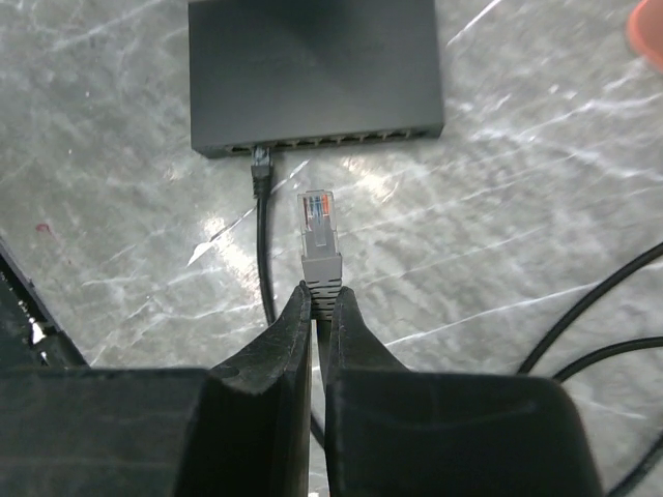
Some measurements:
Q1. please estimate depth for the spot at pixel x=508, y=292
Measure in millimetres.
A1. about 255 millimetres

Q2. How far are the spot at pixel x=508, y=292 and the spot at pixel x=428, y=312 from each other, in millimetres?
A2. about 51 millimetres

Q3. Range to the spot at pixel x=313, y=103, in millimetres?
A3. about 252 millimetres

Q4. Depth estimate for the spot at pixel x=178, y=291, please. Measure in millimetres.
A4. about 280 millimetres

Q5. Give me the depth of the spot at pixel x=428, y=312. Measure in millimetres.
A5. about 259 millimetres

